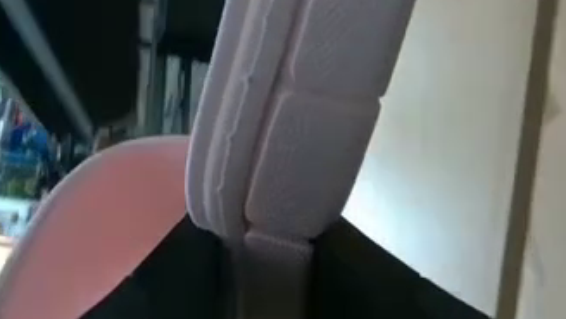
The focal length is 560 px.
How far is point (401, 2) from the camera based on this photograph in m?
0.081

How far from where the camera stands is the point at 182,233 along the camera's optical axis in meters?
0.090

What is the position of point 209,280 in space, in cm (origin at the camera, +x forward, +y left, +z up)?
(7.3, 1.0, -1.6)

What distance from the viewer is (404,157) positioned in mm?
349

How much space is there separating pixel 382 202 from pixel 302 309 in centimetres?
28.1

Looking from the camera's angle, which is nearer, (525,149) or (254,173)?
(254,173)

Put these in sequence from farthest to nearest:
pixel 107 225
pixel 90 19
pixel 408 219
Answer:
1. pixel 408 219
2. pixel 107 225
3. pixel 90 19

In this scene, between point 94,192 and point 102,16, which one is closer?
point 102,16

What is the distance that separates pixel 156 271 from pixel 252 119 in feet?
0.087

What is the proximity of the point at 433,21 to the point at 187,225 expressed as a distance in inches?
11.15

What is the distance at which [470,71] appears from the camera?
305 millimetres

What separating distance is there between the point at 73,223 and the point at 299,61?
0.083 meters

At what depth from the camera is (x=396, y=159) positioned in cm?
36.0

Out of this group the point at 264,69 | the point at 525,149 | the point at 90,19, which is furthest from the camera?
the point at 525,149

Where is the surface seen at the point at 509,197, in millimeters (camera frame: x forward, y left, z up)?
(269, -102, -17)

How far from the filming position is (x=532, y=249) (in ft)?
1.436

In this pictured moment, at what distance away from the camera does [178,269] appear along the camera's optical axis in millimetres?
76

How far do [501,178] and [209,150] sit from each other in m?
0.219

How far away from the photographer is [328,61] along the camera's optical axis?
0.083 metres

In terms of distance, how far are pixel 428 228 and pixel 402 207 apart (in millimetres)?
28

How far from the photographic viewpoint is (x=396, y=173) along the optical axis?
0.358 m

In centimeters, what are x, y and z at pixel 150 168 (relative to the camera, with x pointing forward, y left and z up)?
(13.5, 3.2, -0.2)

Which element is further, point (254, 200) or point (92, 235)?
point (92, 235)
